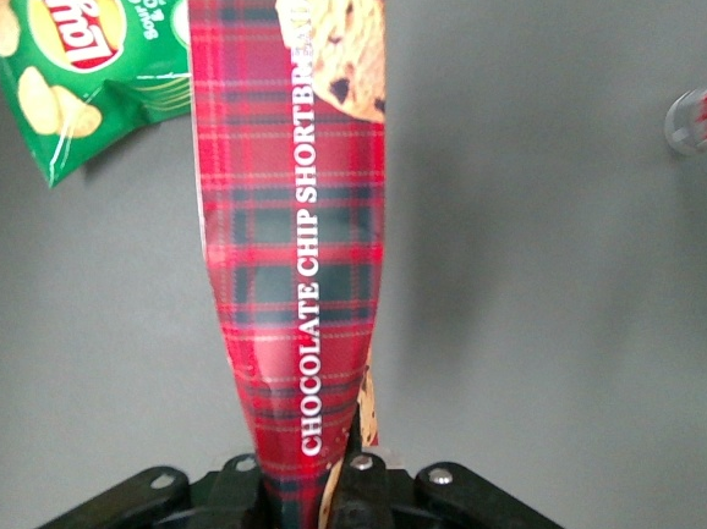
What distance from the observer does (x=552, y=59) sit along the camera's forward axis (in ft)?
1.296

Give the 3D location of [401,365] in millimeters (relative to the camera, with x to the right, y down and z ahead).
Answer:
(43, 90, 422)

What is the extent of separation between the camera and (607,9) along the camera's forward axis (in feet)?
1.284

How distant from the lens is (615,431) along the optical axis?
0.434 meters

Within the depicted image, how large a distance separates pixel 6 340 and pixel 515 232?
1.494 feet

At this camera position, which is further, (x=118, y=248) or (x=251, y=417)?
(x=118, y=248)

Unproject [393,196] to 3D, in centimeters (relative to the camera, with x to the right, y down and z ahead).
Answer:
(3.4, -5.8, 40.4)

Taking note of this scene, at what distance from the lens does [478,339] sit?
16.56 inches

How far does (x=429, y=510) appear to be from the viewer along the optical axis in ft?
0.339

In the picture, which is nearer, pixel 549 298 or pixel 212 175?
pixel 212 175

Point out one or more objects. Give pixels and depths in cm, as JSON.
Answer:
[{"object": "red cookie box", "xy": [300, 249], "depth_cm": 10.0}]

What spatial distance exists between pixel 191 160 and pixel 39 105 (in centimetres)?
11.1

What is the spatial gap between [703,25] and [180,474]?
0.499 m

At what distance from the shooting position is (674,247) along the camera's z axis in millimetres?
416

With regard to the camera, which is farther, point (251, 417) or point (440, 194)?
point (440, 194)

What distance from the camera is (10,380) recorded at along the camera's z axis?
0.415 m

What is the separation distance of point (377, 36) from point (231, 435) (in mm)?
403

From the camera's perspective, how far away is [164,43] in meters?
0.323
